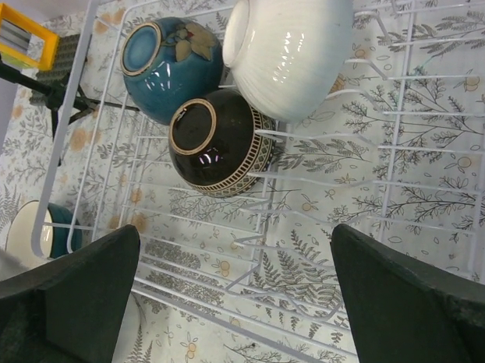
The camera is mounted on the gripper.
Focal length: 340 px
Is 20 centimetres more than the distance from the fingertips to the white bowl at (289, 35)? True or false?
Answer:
true
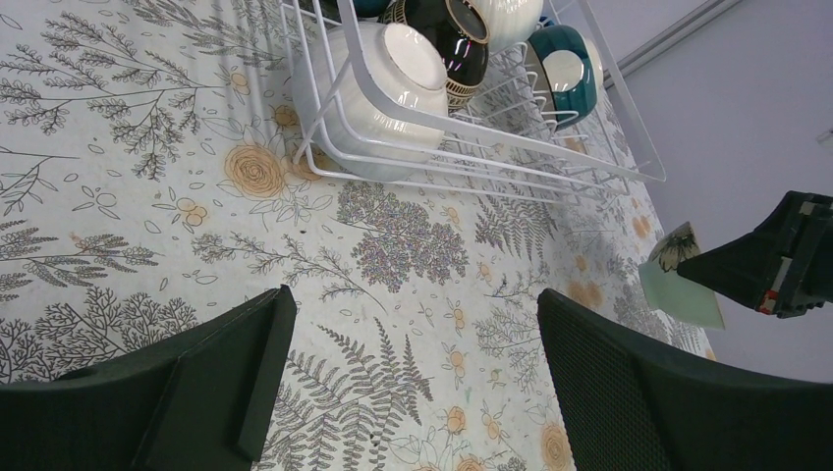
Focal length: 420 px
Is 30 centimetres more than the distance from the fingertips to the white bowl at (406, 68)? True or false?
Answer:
true
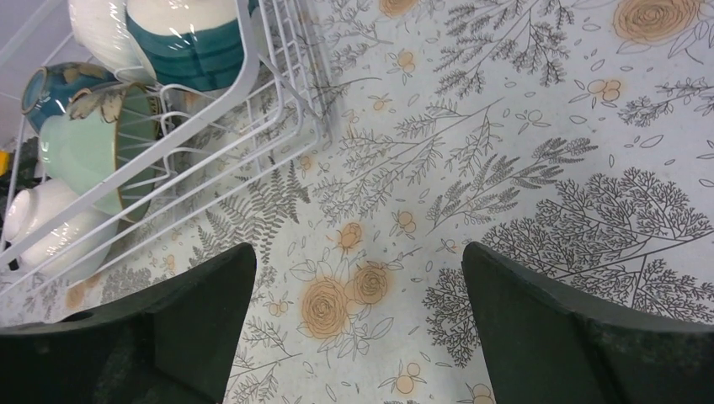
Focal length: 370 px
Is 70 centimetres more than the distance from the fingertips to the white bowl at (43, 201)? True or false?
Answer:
true
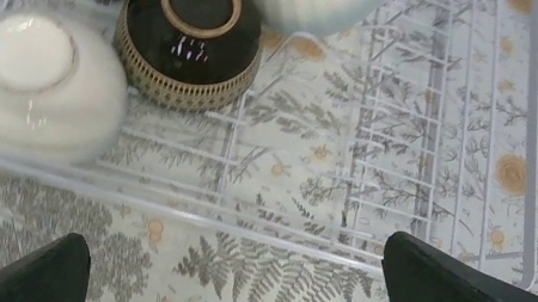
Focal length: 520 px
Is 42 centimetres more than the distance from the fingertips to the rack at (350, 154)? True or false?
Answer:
true
